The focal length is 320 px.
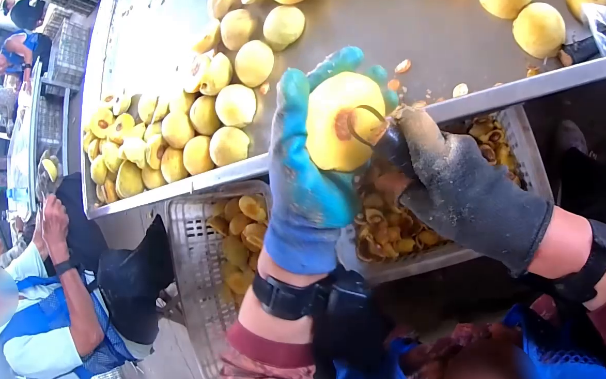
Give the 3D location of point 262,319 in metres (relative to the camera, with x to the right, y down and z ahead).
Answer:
(-0.040, 0.115, 0.267)

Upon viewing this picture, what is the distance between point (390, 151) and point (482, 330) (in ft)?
0.724

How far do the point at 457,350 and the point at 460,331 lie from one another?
26 millimetres

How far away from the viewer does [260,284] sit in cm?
26.8

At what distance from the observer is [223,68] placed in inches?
17.22

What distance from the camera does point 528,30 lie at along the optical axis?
23.5 centimetres

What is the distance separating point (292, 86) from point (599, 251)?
0.801 ft

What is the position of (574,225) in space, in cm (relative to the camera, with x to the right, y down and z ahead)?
(18.5, 3.4, 16.2)

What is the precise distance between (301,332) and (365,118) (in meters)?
0.200

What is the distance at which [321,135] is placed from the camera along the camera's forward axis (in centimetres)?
22.9

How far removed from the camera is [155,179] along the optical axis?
0.543 m

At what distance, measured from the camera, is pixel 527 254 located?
16.8 cm

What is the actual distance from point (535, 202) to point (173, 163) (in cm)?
50.9

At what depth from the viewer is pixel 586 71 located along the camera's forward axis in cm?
18.8

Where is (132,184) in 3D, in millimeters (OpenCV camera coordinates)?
(-338, 4, 564)

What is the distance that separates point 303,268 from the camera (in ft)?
0.810

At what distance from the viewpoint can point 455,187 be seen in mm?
189
